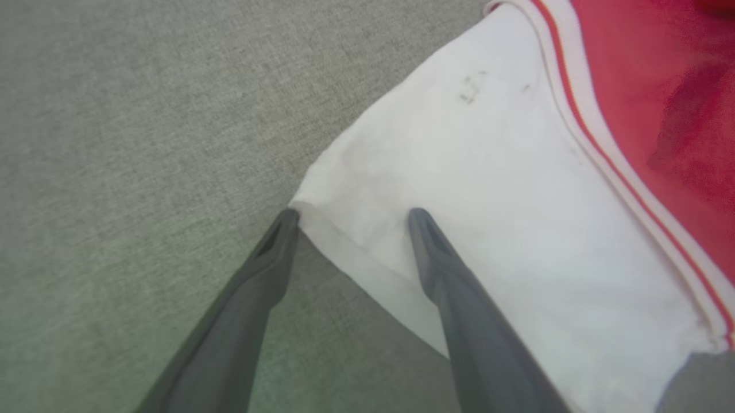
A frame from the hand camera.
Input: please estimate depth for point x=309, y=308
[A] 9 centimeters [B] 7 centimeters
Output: [A]
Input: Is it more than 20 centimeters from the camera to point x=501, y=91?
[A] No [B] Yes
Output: [A]
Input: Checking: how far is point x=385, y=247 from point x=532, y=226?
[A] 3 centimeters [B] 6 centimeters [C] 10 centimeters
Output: [B]
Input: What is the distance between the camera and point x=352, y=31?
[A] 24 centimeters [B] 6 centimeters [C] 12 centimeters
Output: [C]
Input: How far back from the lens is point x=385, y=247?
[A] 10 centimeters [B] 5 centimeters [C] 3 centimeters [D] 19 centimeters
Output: [A]
